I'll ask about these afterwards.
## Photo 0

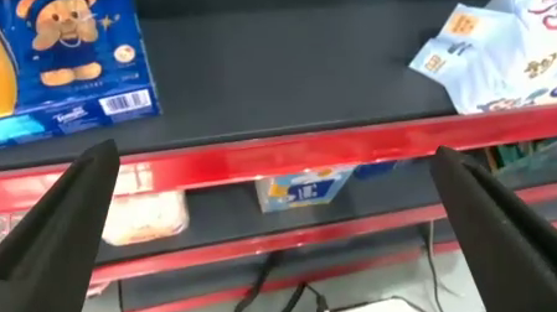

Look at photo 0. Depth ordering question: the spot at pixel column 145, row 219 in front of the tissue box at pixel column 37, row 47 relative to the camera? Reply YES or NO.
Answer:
NO.
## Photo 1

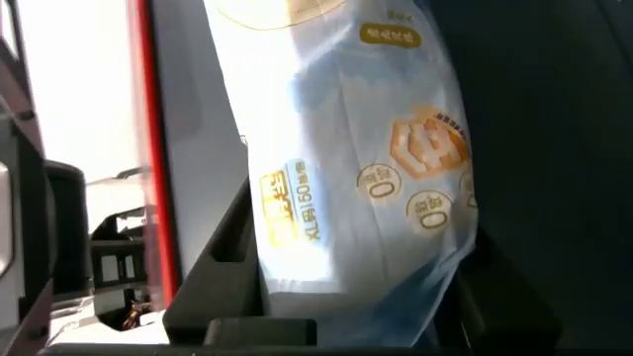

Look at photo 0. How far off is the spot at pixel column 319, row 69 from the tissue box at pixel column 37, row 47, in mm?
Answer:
Roughly 246 millimeters.
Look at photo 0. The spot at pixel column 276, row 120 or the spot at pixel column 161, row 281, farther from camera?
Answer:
The spot at pixel column 161, row 281.
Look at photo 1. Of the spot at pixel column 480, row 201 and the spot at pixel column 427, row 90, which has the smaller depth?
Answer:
The spot at pixel column 427, row 90 is closest.
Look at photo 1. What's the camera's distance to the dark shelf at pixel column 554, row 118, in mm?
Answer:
The camera is 192 millimeters from the dark shelf at pixel column 554, row 118.
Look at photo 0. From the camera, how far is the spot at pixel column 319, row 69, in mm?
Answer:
Around 404 millimeters.
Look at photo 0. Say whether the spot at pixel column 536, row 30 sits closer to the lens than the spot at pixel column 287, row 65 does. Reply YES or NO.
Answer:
YES.
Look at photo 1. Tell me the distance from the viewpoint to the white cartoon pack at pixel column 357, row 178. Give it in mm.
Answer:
Maybe 77 millimeters.
